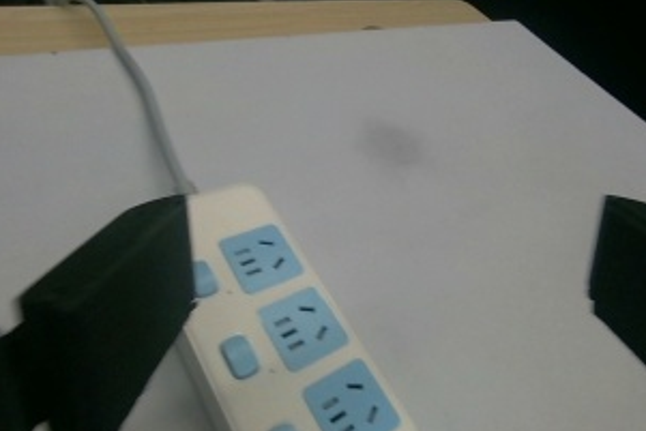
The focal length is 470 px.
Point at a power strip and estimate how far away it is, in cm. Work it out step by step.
Location: (290, 384)
Edges: (199, 387), (332, 300)
Apparent size = √((332 - 199)² + (387 - 300)²) = 159 px
True size ≈ 7.2 cm
Depth = focal length · true size / apparent size = 470 · 7.2 / 159 = 21.3 cm
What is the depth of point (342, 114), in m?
0.389
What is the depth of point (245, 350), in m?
0.201
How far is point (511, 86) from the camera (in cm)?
52.3
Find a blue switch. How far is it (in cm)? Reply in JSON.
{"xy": [237, 350], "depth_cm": 20.0}
